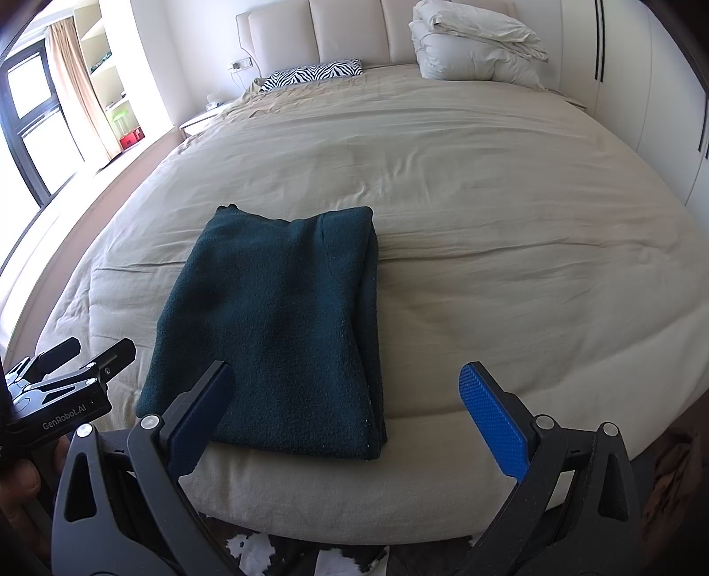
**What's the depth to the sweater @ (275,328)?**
Approx. 216mm

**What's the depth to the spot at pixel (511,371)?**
Approx. 194mm

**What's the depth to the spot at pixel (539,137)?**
Approx. 446mm

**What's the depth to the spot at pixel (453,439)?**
Approx. 170mm

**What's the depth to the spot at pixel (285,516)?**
Approx. 147mm

